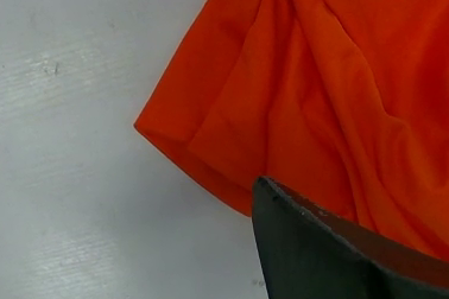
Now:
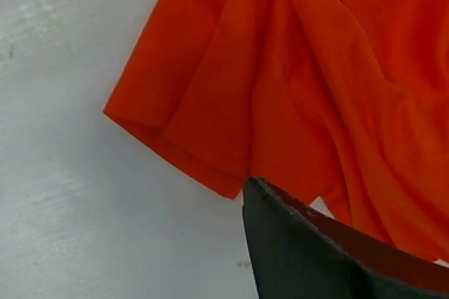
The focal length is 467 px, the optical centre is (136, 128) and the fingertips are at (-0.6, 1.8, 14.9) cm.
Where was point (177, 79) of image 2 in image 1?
[202, 99]
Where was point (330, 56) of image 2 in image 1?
[339, 86]
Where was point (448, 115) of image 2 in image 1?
out of view
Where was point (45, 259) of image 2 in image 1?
[71, 261]
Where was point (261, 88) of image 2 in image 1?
[277, 111]
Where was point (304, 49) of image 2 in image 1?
[316, 79]
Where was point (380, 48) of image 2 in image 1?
[386, 83]
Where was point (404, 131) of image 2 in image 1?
[406, 160]
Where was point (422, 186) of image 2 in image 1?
[418, 213]
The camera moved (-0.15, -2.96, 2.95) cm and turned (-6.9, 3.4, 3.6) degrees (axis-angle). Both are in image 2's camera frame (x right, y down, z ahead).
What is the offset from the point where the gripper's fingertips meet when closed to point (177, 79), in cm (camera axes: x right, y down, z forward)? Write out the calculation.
In image 1: (202, 99)
Lens distortion: small
With the camera's turn undone = (202, 99) rotated by (6.9, -3.4, -3.6) degrees = (171, 39)
Parallax in y = 39 - 79 = -40 px
Pixels from centre = 39 - 128 = -89 px
Depth = (focal length × move down - pixels from centre × move ahead) / parallax = (467 × (-2.96) - (-89) × 2.95) / (-40) = (-1382.32 - (-262.55)) / (-40) = -1119.77 / (-40) = 28.0 cm
Right of the camera = (x - centre x) × depth / focal length = (177 - 136) × 28.0 / 467 = 2.5 cm
Down from the camera = (y - centre y) × depth / focal length = (79 - 128) × 28.0 / 467 = -2.9 cm
From the fingertips = (right, down, depth) - fingertips = (2.5, -2.9, 28.0) - (-0.6, 1.8, 14.9) = (3.1, -4.7, 13.1) cm
If I closed now, would that point be between the fingertips? no
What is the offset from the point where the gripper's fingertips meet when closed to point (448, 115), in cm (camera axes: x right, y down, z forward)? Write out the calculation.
In image 1: out of view, so can't triangulate
Depth by eye ≈ 28.2 cm
Right of the camera ≈ 19.1 cm
Down from the camera ≈ -0.8 cm
From the fingertips = (right, down, depth) - fingertips = (19.1, -0.8, 28.2) - (-0.6, 1.8, 14.9) = (19.7, -2.6, 13.3) cm
If I closed now, would that point be between the fingertips? no
